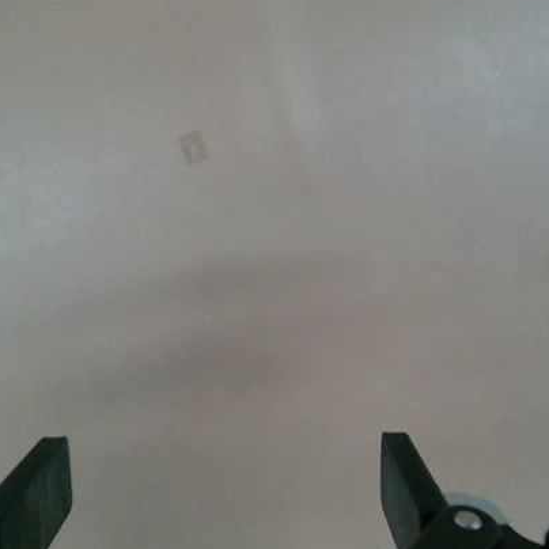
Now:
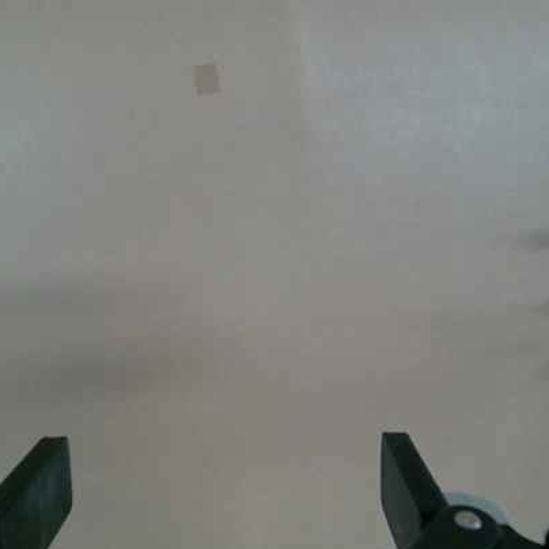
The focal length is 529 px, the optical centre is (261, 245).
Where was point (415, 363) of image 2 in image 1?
[469, 416]
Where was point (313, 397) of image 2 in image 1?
[359, 460]
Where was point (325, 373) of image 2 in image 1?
[368, 434]
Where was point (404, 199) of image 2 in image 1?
[425, 236]
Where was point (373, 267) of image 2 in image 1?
[402, 315]
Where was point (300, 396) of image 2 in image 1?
[346, 460]
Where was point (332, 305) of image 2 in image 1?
[363, 361]
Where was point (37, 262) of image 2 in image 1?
[69, 350]
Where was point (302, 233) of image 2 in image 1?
[318, 289]
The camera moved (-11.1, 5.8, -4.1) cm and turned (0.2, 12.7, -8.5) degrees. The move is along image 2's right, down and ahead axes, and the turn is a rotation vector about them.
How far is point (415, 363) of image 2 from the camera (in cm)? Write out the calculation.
In image 1: (469, 416)
Lens distortion: small
With the camera's turn undone = (469, 416) rotated by (-0.2, -12.7, 8.5) degrees = (318, 428)
Parallax in x = 318 − 415 = -97 px
Pixels from centre = 318 − 261 = 57 px
Depth = (focal length × move right − pixels from centre × move ahead) / parallax = (529 × (-11.1) − 57 × (-4.1)) / (-97) = (-5871.9 − (-233.7)) / (-97) = -5638.2 / (-97) = 58.1 cm
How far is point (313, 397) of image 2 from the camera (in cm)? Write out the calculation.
In image 1: (359, 460)
Lens distortion: small
With the camera's turn undone = (359, 460) rotated by (-0.2, -12.7, 8.5) degrees = (209, 463)
Parallax in x = 209 − 313 = -104 px
Pixels from centre = 209 − 261 = -52 px
Depth = (focal length × move right − pixels from centre × move ahead) / parallax = (529 × (-11.1) − (-52) × (-4.1)) / (-104) = (-5871.9 − 213.2) / (-104) = -6085.1 / (-104) = 58.5 cm
